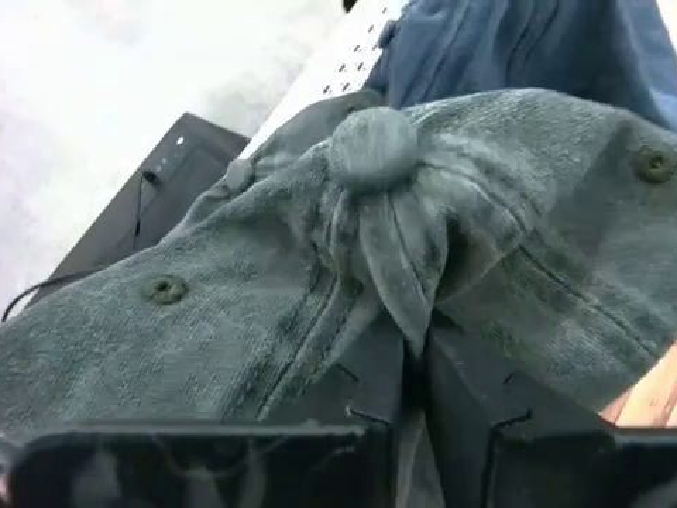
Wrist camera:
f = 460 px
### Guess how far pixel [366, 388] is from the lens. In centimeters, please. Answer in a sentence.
Pixel [366, 388] sits 6.7 cm from the camera.

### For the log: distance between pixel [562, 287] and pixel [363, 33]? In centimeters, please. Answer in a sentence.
The vector from pixel [562, 287] to pixel [363, 33] has a length of 35.8 cm.

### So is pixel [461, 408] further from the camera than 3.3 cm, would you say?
yep

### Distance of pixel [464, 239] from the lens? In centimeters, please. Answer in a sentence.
Relative to the camera, pixel [464, 239] sits at a depth of 9.4 cm.

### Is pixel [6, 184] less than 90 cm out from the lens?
nope

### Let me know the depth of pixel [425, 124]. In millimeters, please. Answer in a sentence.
The estimated depth of pixel [425, 124] from the camera is 100 mm.

